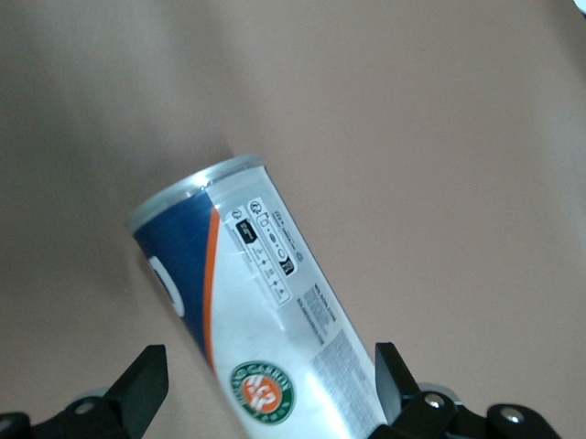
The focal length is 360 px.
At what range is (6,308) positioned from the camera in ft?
0.602

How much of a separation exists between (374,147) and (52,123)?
20.6 centimetres

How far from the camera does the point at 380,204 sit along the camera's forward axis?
0.254 meters

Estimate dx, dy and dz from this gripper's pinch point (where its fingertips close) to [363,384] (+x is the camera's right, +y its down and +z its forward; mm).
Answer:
(43, 18, 4)

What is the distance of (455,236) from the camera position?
269 mm

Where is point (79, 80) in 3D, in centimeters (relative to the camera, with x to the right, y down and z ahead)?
(-12.8, -8.4, 20.9)

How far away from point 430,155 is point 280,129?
0.391ft

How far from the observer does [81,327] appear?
0.191 meters

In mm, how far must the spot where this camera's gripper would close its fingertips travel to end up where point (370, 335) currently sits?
99

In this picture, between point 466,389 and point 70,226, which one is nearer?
point 70,226

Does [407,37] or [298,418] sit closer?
[298,418]

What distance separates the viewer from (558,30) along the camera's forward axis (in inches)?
12.95

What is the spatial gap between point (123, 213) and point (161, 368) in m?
0.101

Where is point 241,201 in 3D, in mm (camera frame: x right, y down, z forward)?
(-23, -8, 154)

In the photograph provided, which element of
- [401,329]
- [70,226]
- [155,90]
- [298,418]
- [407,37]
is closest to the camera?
[298,418]

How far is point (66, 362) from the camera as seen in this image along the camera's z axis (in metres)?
0.187

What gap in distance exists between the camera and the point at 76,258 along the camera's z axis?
19.6 centimetres

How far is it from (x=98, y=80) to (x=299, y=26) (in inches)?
5.56

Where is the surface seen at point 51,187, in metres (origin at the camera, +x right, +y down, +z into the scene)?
(-0.137, -0.019, 0.197)

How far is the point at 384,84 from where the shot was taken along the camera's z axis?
0.268 metres

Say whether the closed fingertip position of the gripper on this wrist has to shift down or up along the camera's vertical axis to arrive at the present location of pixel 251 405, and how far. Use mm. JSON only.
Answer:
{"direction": "down", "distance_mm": 22}

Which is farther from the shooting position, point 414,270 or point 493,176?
point 493,176

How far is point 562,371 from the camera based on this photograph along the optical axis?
283 millimetres

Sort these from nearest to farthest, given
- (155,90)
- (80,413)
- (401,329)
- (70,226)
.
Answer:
(80,413) → (70,226) → (155,90) → (401,329)

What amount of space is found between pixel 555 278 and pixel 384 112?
20.0 cm

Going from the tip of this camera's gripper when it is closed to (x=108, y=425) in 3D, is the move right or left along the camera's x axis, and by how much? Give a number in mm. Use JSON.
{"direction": "left", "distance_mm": 39}

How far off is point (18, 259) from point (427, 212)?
260mm
